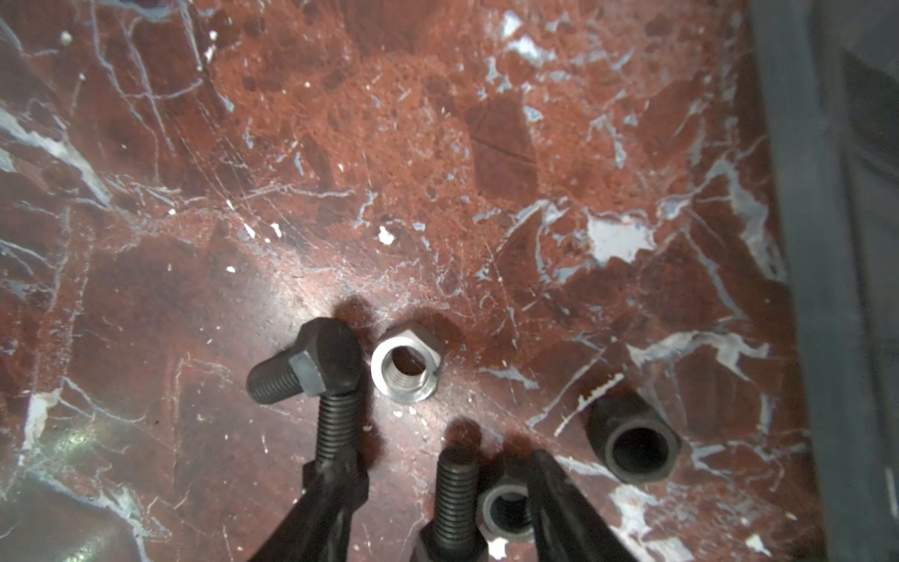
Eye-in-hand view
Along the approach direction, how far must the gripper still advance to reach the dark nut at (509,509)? about 7mm
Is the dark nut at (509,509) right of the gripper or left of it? right
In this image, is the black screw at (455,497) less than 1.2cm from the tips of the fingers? no
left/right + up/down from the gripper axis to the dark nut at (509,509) right: 27mm; down: 34mm
